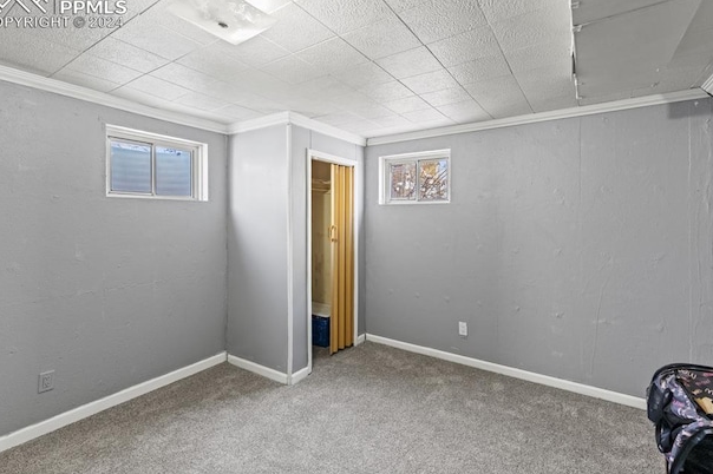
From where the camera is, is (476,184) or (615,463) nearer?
(615,463)

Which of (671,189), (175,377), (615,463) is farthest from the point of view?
(175,377)

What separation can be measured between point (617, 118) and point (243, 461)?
348 cm

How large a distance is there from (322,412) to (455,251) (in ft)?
6.15

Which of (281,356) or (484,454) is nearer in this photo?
(484,454)

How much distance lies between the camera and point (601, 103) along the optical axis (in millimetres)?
2795

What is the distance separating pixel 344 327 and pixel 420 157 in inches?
77.8

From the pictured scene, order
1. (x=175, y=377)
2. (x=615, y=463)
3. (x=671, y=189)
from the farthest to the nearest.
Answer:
(x=175, y=377) > (x=671, y=189) > (x=615, y=463)

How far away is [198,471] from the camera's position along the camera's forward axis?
6.73 feet

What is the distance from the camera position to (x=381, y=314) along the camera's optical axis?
409 cm

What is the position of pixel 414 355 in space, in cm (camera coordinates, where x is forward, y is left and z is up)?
(378, -60, -122)

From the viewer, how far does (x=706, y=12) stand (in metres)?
1.53

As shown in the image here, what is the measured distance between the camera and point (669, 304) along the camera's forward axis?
8.63 feet

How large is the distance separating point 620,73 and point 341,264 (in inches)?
109

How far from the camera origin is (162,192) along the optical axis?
10.3 ft

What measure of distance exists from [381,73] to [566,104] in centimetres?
157

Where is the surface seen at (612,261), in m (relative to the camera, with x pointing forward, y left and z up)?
(2.83, -1.96, -0.19)

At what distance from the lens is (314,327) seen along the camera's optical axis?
4.07 meters

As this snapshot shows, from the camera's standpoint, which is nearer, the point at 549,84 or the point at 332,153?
the point at 549,84

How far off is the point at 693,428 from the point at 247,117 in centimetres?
334

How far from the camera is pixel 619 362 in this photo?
2.81m

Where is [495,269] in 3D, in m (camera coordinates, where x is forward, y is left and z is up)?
(3.35, -1.26, -0.30)

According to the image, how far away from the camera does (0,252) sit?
2.21 m
